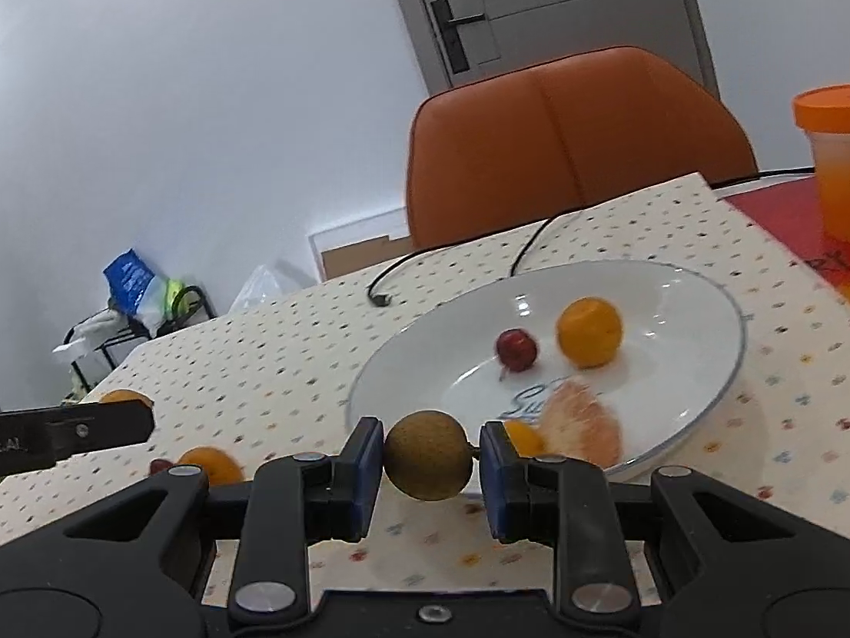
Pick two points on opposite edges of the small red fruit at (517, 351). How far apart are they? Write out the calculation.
True size ≈ 2.7 cm
Endpoints: (500, 334), (532, 366)
Apparent size = √((532 − 500)² + (366 − 334)²) = 45 px
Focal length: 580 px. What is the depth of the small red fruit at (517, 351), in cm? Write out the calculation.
Depth = focal length × true size ÷ apparent size = 580 × 2.7 ÷ 45 = 34.8 cm
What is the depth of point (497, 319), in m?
0.37
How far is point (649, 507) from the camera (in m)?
0.09
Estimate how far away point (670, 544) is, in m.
0.08
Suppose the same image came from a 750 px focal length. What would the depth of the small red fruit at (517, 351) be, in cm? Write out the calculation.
Depth = focal length × true size ÷ apparent size = 750 × 2.7 ÷ 45 = 45.0 cm
